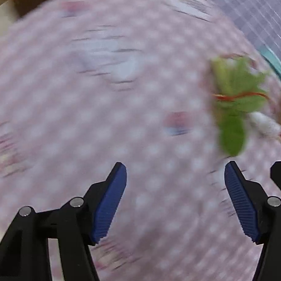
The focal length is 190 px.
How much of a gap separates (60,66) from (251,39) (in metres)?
0.280

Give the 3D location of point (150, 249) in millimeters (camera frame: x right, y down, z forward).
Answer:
(6, 117, 178)

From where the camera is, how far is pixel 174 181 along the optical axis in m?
0.189

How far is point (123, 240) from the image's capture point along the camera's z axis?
17.3 cm

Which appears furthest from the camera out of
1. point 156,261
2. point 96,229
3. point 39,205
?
point 156,261

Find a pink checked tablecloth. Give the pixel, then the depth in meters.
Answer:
(88, 118), 0.174 meters

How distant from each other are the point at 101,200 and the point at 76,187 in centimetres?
9.3

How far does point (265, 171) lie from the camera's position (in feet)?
0.724

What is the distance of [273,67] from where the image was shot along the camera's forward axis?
242 mm

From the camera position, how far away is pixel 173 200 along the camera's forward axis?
0.188 meters

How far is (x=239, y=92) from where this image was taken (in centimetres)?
20.1

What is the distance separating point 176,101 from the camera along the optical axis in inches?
7.69

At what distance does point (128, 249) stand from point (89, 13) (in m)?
0.256

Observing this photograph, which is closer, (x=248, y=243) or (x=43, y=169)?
(x=43, y=169)

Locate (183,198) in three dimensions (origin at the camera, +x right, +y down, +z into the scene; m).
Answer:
(0.043, 0.062, 0.190)

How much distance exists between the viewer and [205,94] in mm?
205

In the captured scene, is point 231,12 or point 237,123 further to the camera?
point 231,12

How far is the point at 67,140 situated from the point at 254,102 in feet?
0.704
